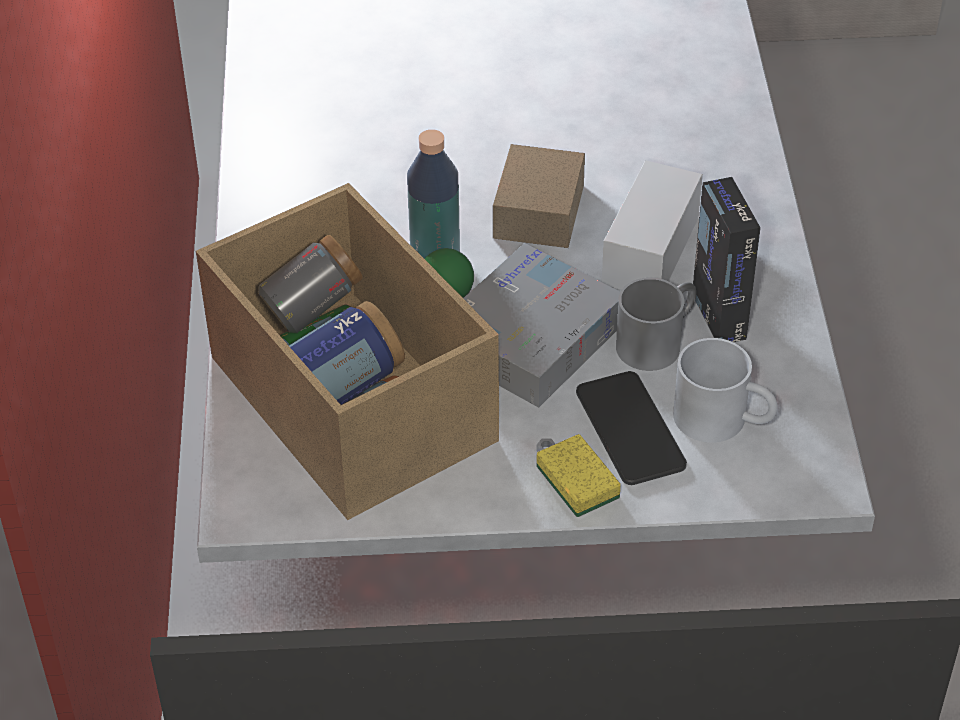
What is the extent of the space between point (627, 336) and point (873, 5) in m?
2.14

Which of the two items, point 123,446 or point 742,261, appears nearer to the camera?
point 742,261

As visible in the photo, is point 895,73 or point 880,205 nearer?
point 880,205

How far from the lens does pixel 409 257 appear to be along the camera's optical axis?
7.185ft

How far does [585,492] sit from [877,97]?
2195 millimetres

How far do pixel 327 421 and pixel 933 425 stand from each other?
1.70 meters

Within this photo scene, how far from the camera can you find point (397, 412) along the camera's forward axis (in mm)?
2077

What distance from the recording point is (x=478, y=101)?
2.64 metres

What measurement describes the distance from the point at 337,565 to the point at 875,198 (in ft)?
4.44

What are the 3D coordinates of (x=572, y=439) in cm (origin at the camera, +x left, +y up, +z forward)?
(-10.2, -8.8, 218.8)

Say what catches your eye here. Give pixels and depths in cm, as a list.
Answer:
- box [538,196]: 242.4 cm
- sponge [578,475]: 215.2 cm

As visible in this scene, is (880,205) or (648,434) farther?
(880,205)

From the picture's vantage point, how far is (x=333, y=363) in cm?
211.1

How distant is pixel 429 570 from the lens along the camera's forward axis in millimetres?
3247

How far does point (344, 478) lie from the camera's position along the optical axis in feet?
6.87

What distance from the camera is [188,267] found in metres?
3.68

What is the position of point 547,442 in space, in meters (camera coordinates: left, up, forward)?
(-0.075, -0.092, 2.208)

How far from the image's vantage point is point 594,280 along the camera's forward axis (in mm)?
2326
